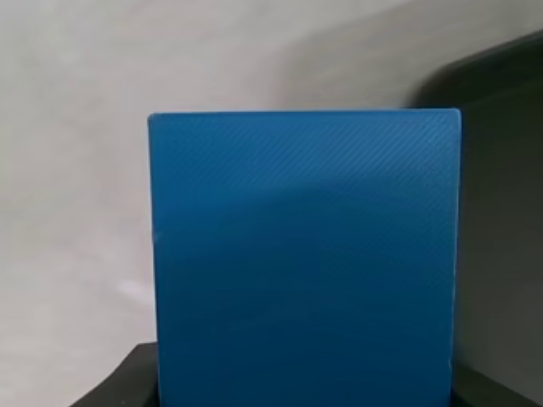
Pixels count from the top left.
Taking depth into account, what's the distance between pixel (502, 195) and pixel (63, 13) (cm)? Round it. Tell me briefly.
roughly 19 centimetres
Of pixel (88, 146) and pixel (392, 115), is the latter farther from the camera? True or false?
false
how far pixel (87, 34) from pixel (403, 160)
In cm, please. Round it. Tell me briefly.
I get 21 centimetres.
